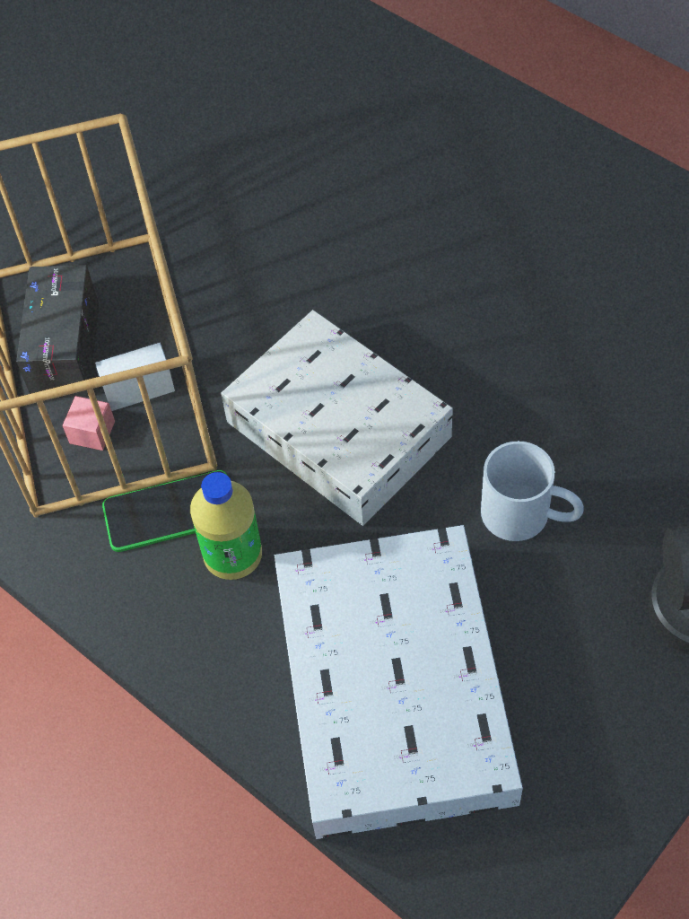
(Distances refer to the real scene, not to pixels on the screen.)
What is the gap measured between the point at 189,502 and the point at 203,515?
135 mm

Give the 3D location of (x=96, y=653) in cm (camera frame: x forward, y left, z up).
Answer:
(150.8, 26.0, -20.4)

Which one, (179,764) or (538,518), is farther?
(179,764)

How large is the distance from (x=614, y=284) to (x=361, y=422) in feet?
1.257

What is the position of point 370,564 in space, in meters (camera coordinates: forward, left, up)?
(1.489, -0.027, -0.108)

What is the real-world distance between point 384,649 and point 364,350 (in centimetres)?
36.2

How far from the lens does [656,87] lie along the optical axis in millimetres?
2782

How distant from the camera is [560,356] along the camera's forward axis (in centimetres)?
167.8

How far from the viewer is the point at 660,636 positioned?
1.484m

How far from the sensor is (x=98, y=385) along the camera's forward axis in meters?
1.426

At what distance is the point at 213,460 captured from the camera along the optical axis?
1.600 meters

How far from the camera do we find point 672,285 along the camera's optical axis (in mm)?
1725

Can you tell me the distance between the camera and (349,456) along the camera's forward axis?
1548mm

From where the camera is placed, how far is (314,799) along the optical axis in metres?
1.362

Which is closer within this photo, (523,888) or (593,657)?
(523,888)

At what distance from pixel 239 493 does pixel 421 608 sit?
218mm

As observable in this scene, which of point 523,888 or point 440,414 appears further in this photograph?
point 440,414
